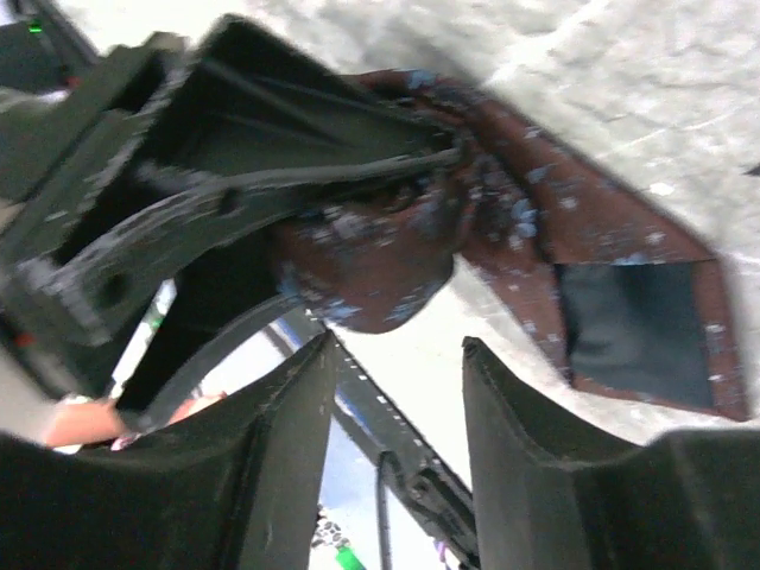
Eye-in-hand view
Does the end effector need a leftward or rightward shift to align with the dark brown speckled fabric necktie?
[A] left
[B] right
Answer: B
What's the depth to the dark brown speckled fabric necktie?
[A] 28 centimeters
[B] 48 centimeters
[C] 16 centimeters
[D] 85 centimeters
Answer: C
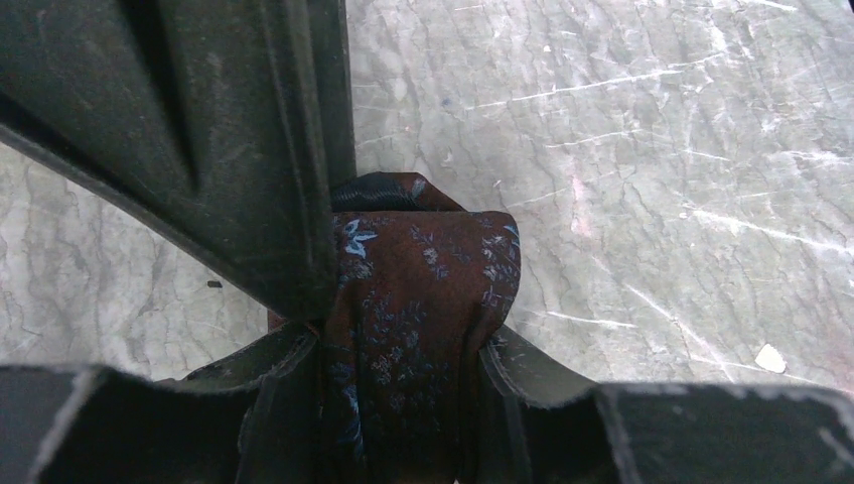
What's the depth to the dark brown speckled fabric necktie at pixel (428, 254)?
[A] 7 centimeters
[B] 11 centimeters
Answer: B
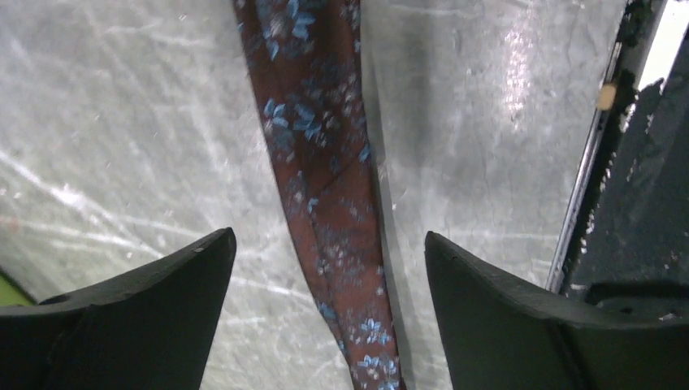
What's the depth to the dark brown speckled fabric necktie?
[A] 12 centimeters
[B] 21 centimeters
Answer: A
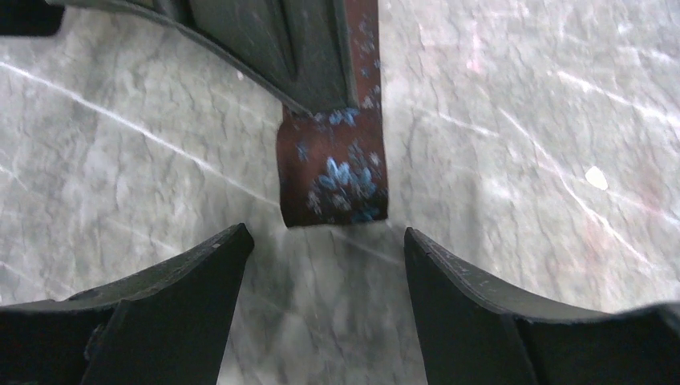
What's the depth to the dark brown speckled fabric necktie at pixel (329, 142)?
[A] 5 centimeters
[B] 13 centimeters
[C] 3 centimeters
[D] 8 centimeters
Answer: B
